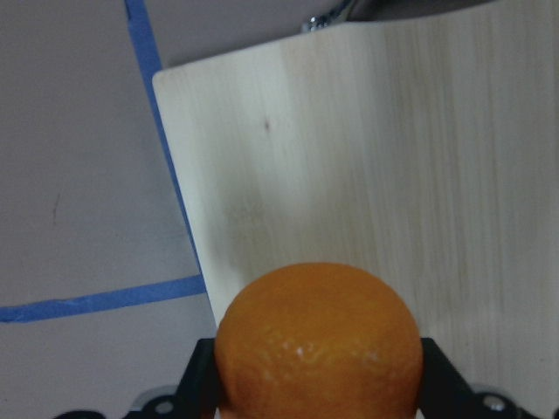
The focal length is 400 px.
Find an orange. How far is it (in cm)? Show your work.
Position in the image: (317, 340)
Endpoints: (216, 340), (419, 340)
Size in the image = 419 - 216 = 203 px
Physical size: about 6.8 cm
Depth = focal length * physical size / size in the image = 400 * 6.8 / 203 = 13.4 cm
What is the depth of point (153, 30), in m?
0.170
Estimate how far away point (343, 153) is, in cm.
16.5
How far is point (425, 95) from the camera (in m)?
0.155
